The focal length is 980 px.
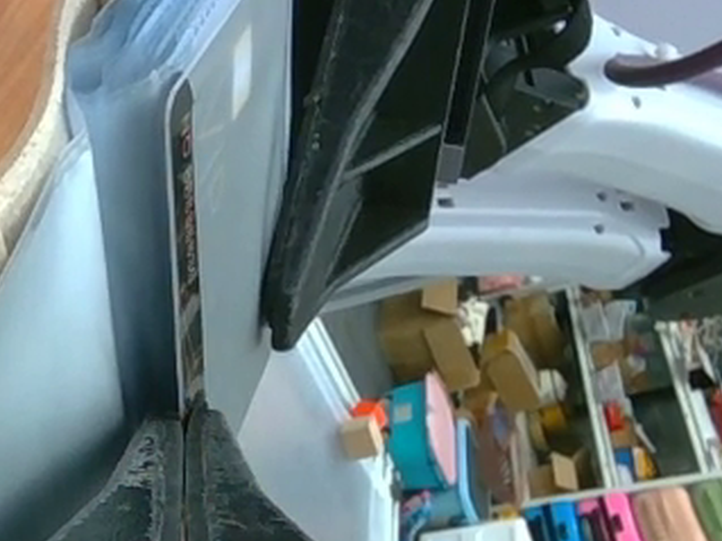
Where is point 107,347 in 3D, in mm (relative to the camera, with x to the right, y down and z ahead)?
(-32, 10, 119)

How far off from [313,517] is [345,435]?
138 mm

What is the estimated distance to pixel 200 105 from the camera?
4.59 inches

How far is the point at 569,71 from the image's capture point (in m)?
0.391

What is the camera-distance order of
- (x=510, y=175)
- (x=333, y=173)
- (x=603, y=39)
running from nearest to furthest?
(x=333, y=173)
(x=603, y=39)
(x=510, y=175)

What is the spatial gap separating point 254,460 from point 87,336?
0.612 meters

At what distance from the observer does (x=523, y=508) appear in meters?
4.217

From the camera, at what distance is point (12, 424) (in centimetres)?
10.2

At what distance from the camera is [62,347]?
0.355 ft

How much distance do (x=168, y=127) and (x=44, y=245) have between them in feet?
0.063

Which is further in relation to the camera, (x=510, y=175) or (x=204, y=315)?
(x=510, y=175)

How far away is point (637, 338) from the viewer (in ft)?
15.807

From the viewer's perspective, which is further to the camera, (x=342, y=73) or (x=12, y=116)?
(x=12, y=116)

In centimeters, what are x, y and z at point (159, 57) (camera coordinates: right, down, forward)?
(-2.2, -2.3, 10.7)

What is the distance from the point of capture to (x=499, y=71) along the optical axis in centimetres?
35.1

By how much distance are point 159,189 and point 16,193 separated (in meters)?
0.018

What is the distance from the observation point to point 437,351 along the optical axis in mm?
4284

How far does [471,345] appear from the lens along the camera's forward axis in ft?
14.436

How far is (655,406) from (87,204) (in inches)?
186.64

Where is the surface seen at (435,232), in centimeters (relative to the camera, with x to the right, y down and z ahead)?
(3.4, -1.8, 48.9)

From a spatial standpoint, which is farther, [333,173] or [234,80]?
[333,173]

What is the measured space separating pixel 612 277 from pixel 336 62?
378 mm

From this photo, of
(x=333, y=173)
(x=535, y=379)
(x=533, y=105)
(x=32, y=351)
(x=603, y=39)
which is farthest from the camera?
(x=535, y=379)
